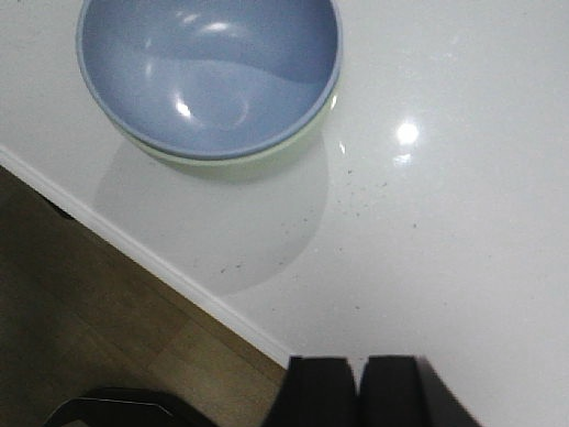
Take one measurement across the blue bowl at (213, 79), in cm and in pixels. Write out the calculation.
Real span ≈ 12.4 cm
Edges: (85, 80), (336, 80)
Span in pixels = 336 - 85 = 251 px
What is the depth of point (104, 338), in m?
1.137
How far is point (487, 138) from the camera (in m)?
0.348
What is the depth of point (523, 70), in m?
0.367
